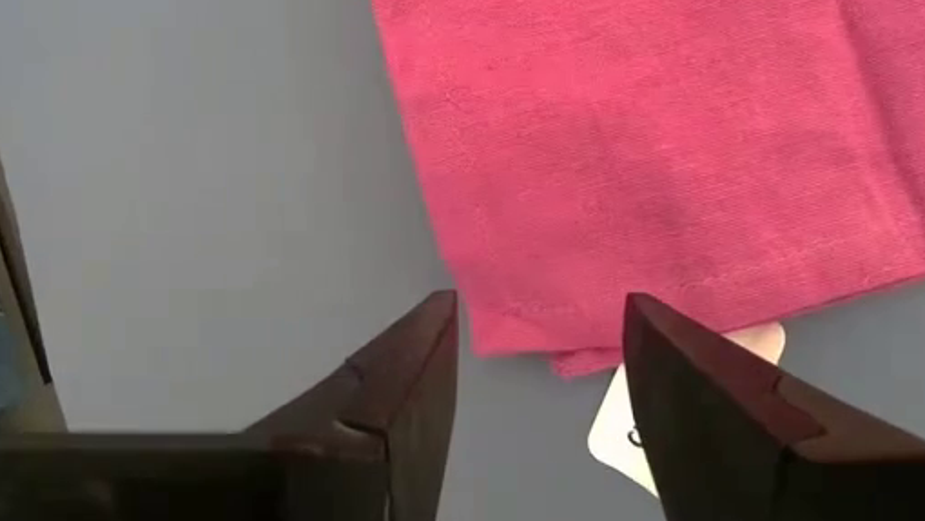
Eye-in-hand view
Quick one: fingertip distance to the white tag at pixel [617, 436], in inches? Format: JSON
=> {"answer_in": 2.4}
